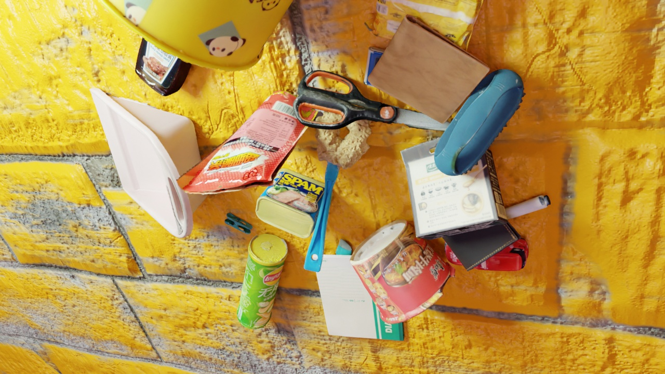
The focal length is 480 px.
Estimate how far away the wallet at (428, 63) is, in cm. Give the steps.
Edge pixels: (387, 46), (465, 99)
Physical span across the line of sight ≈ 11.4 cm
Span in the image = √((465 − 387)² + (99 − 46)²) = 94 px
Distance from the camera = focal length × physical span / span in the image = 480 × 11.4 / 94 = 58.2 cm
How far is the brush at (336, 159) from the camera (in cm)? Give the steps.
Edge pixels: (332, 130), (318, 271)
Physical span across the line of sight ≈ 20.6 cm
Span in the image = √((332 − 318)² + (271 − 130)²) = 142 px
Distance from the camera = focal length × physical span / span in the image = 480 × 20.6 / 142 = 69.6 cm
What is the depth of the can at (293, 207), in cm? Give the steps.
Edge pixels: (260, 195), (317, 220)
Physical span across the line of sight ≈ 10.0 cm
Span in the image = √((317 − 260)² + (220 − 195)²) = 62 px
Distance from the camera = focal length × physical span / span in the image = 480 × 10.0 / 62 = 77.4 cm
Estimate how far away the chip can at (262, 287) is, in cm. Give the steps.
Edge pixels: (271, 234), (247, 328)
Physical span across the line of sight ≈ 18.7 cm
Span in the image = √((271 − 247)² + (328 − 234)²) = 97 px
Distance from the camera = focal length × physical span / span in the image = 480 × 18.7 / 97 = 92.5 cm
